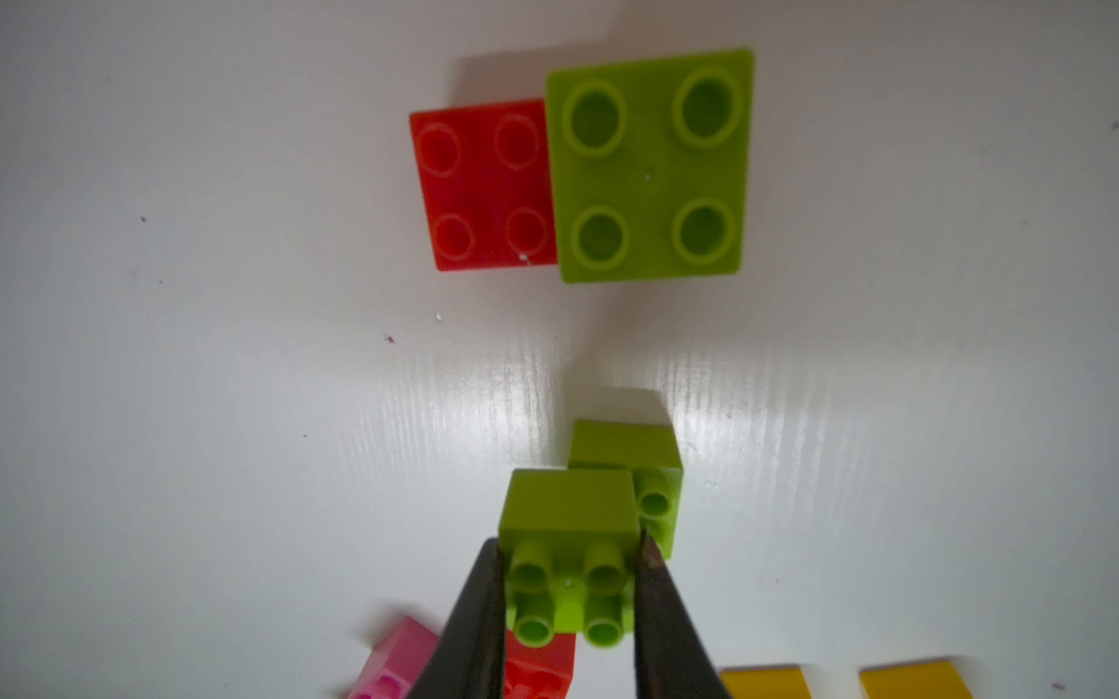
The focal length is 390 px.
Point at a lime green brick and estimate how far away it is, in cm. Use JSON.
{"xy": [650, 122], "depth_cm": 6.3}
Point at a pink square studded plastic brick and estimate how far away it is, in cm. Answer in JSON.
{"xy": [398, 659], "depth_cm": 14.7}
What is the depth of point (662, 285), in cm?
10.7
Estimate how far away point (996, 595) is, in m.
0.132
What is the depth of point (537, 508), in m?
0.090
